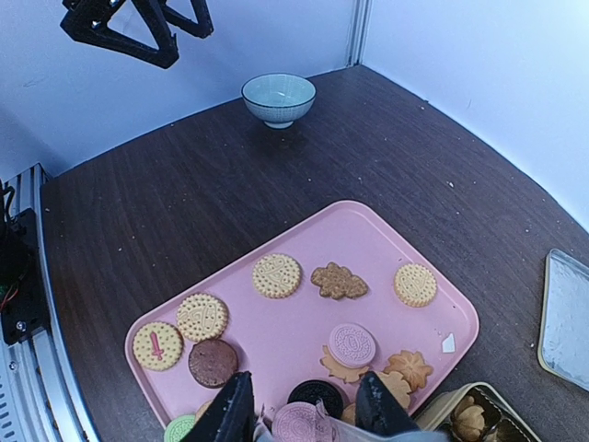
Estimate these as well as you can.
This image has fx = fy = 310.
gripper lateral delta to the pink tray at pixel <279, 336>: 2.1 centimetres left
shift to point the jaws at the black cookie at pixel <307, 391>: 0.5 centimetres right and 13.8 centimetres down
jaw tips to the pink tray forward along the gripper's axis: 14.4 centimetres
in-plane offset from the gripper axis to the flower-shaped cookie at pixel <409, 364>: 9.9 centimetres right and 13.5 centimetres down
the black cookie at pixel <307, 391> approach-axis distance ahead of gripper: 9.3 centimetres
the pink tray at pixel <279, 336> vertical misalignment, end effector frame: 12.1 centimetres down
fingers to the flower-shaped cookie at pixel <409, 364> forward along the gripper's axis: 11.5 centimetres
